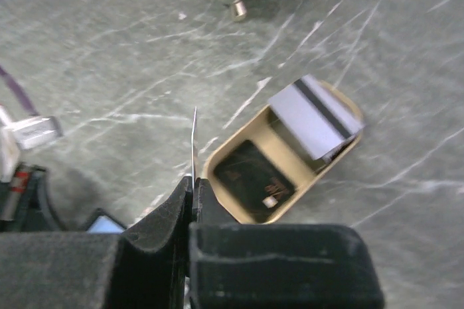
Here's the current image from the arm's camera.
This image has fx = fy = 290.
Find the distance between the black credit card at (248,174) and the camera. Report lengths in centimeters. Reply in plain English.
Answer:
From the viewpoint of this photo, the black credit card at (248,174) is 35.0 centimeters away.
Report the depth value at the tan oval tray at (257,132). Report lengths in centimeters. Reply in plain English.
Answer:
Measured from the camera, the tan oval tray at (257,132) is 37.0 centimeters away.
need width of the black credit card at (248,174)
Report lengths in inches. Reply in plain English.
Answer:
The physical width of the black credit card at (248,174) comes out to 2.4 inches.
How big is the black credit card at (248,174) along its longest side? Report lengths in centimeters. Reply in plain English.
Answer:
The object referred to as the black credit card at (248,174) is roughly 8.5 centimeters long.
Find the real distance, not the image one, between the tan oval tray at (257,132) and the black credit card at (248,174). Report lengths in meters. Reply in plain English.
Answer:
The distance separating the tan oval tray at (257,132) and the black credit card at (248,174) is roughly 0.057 meters.
